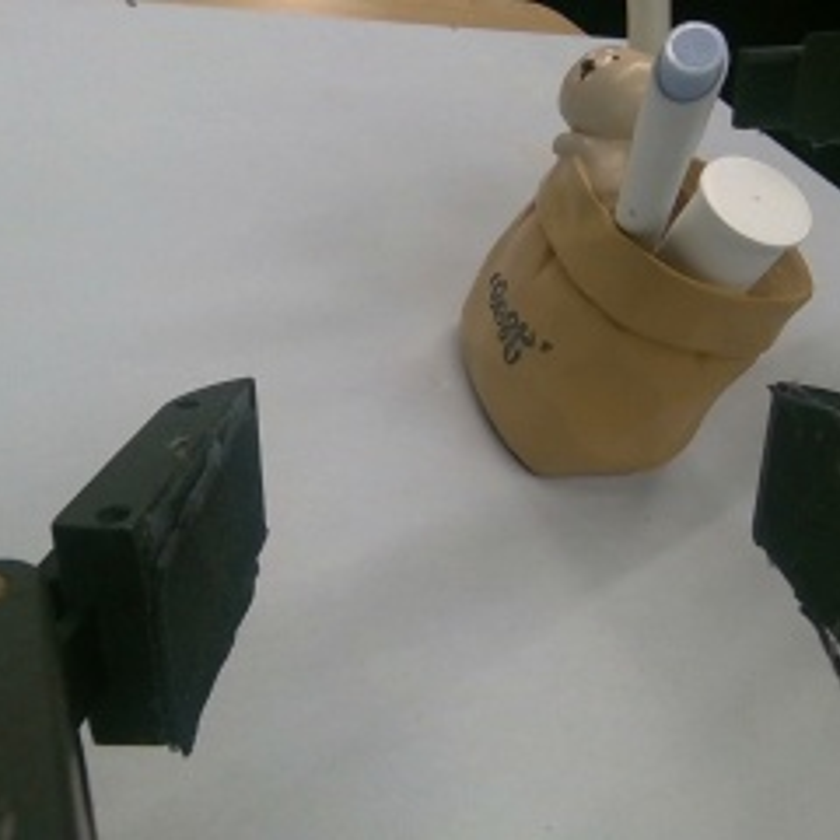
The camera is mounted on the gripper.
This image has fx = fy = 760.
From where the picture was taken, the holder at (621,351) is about 19.0 cm away.
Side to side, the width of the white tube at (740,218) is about 2.2 cm.
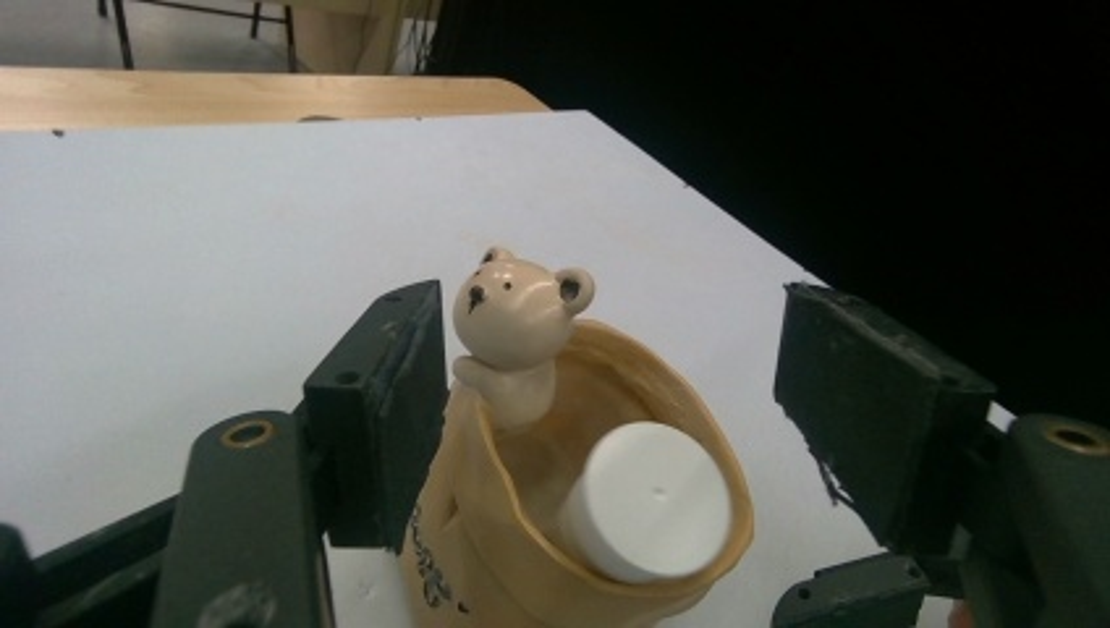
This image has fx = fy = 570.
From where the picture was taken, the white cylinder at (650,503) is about 9.8 cm away.
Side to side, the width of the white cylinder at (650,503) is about 2.7 cm.
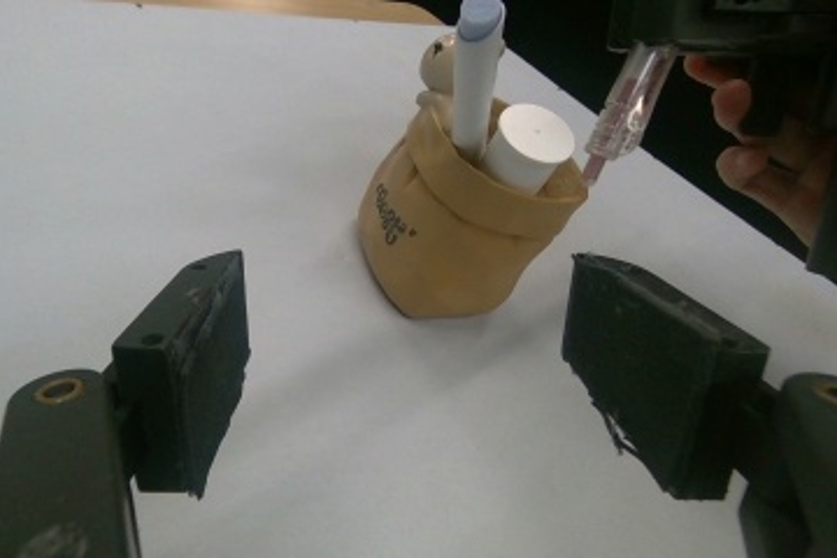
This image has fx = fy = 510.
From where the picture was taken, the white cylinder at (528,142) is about 16.5 cm away.
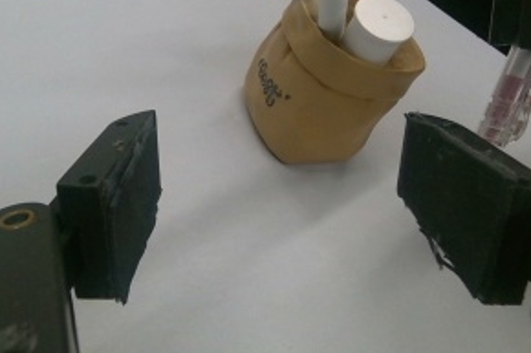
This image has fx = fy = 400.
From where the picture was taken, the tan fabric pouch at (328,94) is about 18.9 cm away.
